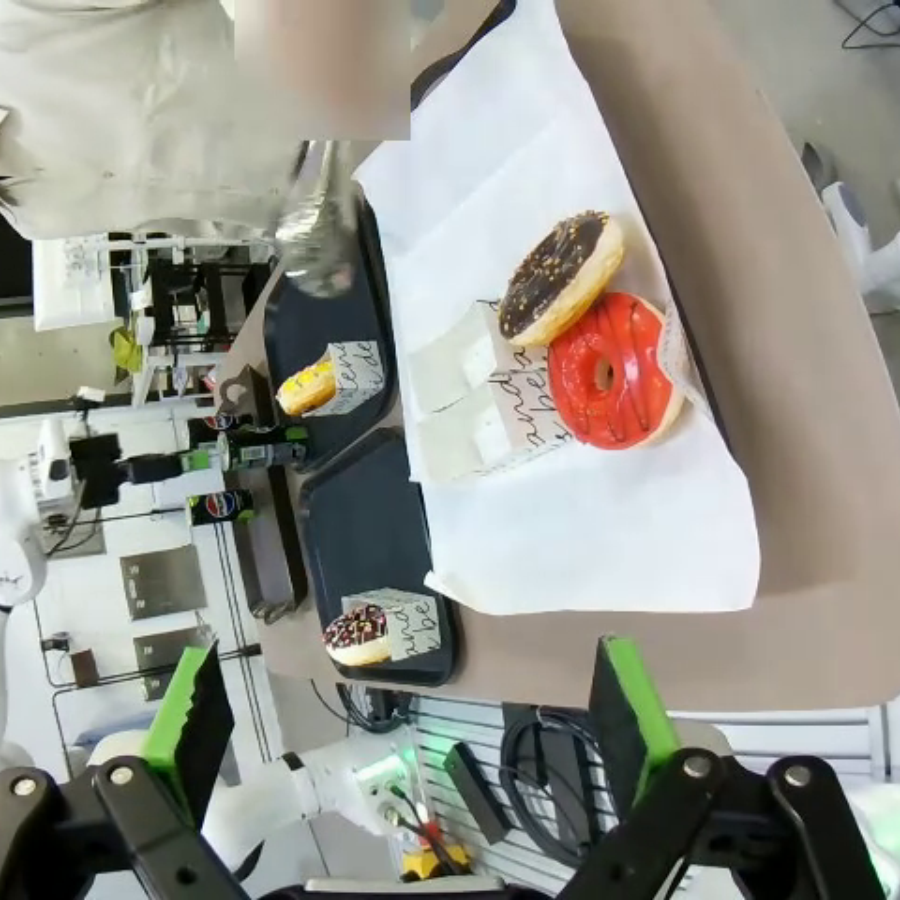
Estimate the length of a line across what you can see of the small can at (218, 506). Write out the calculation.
True span ~ 10.5 cm
Edge pixels: (190, 510), (252, 503)
Span in the image = sqrt((252 - 190)**2 + (510 - 503)**2) = 62 px
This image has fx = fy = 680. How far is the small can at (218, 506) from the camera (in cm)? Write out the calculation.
Distance from the camera = focal length * true span / span in the image = 680 * 10.5 / 62 = 115.2 cm
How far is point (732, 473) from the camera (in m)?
0.311
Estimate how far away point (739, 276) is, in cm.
32.6
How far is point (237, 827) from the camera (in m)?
0.913
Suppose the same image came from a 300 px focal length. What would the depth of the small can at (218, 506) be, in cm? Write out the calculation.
Distance from the camera = focal length * true span / span in the image = 300 * 10.5 / 62 = 50.8 cm
